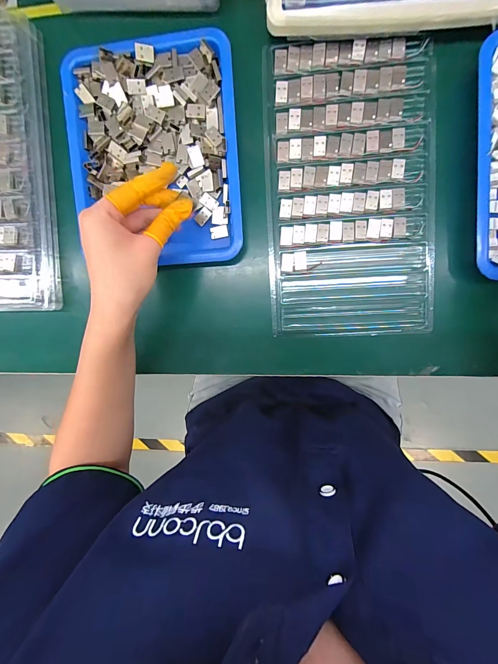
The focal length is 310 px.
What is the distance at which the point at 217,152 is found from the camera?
0.311 meters

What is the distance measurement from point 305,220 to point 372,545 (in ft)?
0.913

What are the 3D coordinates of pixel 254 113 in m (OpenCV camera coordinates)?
(0.006, -0.229, 0.320)

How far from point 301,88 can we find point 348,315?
0.232 metres

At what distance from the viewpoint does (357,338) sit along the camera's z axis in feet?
1.090

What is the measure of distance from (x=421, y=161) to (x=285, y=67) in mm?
164

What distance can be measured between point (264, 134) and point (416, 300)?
0.234 m

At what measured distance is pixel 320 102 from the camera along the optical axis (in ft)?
0.999

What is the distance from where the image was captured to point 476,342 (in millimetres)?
327

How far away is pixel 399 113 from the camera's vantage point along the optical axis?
0.298 metres

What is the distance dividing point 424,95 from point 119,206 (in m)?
0.306

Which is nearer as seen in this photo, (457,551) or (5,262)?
(457,551)

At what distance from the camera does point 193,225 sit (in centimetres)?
32.9

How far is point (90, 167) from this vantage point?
31.8 cm

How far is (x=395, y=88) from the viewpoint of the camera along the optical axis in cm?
29.6

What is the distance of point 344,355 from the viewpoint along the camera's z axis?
335 millimetres

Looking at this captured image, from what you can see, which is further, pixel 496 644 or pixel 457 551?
pixel 457 551

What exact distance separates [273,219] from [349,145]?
10.2 cm

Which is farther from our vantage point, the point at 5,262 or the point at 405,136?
the point at 5,262

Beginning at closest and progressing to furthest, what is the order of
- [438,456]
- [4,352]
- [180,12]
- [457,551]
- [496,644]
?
[496,644] → [457,551] → [180,12] → [4,352] → [438,456]

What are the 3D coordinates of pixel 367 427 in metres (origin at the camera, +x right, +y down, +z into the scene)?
(0.128, 0.103, 0.331)

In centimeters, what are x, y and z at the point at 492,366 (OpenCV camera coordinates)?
(25.8, 3.7, 32.3)

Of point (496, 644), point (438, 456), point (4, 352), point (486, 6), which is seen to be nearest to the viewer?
point (496, 644)
